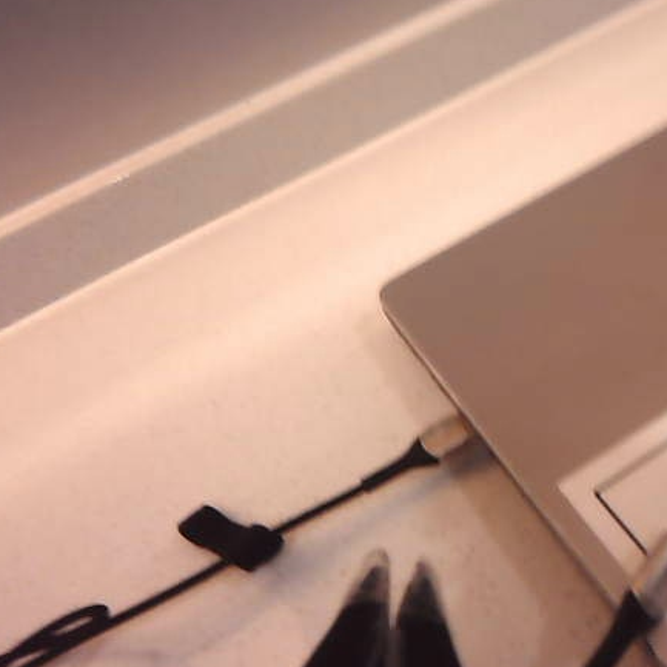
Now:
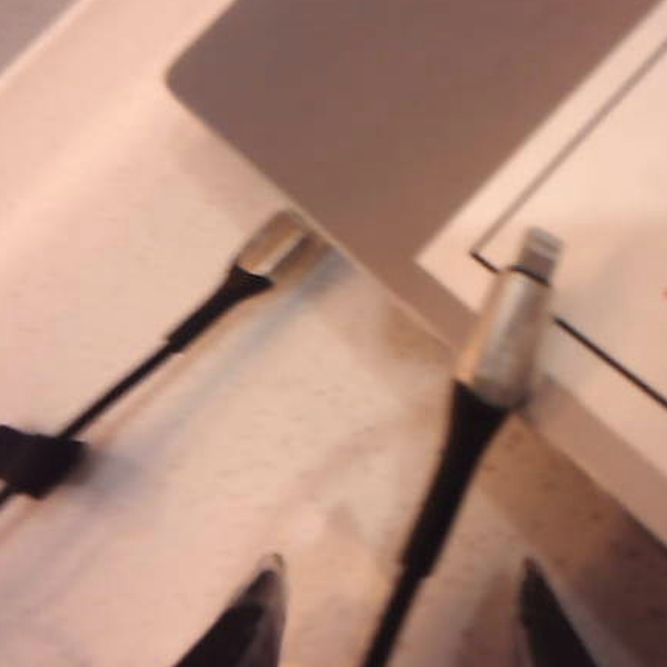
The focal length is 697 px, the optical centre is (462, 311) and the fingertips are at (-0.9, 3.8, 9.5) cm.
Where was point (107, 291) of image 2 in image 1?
[297, 425]
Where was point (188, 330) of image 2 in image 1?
[377, 479]
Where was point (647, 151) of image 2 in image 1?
out of view
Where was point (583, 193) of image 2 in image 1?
out of view
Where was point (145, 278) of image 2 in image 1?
[330, 423]
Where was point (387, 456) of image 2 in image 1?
[503, 607]
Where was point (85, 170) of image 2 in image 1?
[284, 323]
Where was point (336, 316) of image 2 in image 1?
[475, 496]
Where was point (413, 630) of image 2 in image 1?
out of view
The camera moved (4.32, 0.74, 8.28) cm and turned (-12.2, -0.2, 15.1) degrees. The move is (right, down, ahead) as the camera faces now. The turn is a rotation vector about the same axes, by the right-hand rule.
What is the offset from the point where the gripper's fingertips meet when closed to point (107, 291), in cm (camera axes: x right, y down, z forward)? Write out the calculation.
Match in image 1: (297, 425)
Lens distortion: small
Without the rotation = (297, 425) rotated by (12.2, 0.2, -15.1) degrees = (318, 315)
Shift in x = 318 - 107 = 211 px
Pixels from centre = 318 - 462 = -144 px
Depth = (focal length × move right - pixels from centre × move ahead) / shift = (697 × 4.32 - (-144) × 8.28) / 211 = (3011.04 - (-1192.32)) / 211 = 4203.36 / 211 = 19.9 cm
Right of the camera = (x - centre x) × depth / focal length = (107 - 462) × 19.9 / 697 = -10.1 cm
Down from the camera = (y - centre y) × depth / focal length = (291 - 311) × 19.9 / 697 = -0.6 cm
Offset = (right, down, depth) - fingertips = (-10.1, -0.6, 19.9) - (-0.9, 3.8, 9.5) = (-9.2, -4.4, 10.4) cm
Between the fingers? no
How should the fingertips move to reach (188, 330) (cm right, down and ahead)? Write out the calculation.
Match in image 1: (377, 479)
Lens distortion: small
Without the rotation = (377, 479) rotated by (12.2, 0.2, -15.1) degrees = (408, 344)
Shift in x = 408 - 188 = 220 px
Pixels from centre = 408 - 462 = -54 px
Depth = (focal length × move right - pixels from centre × move ahead) / shift = (697 × 4.32 - (-54) × 8.28) / 220 = (3011.04 - (-447.12)) / 220 = 3458.16 / 220 = 15.7 cm
Right of the camera = (x - centre x) × depth / focal length = (188 - 462) × 15.7 / 697 = -6.2 cm
Down from the camera = (y - centre y) × depth / focal length = (330 - 311) × 15.7 / 697 = 0.4 cm
Offset = (right, down, depth) - fingertips = (-6.2, 0.4, 15.7) - (-0.9, 3.8, 9.5) = (-5.3, -3.4, 6.2) cm
Between the fingers? no
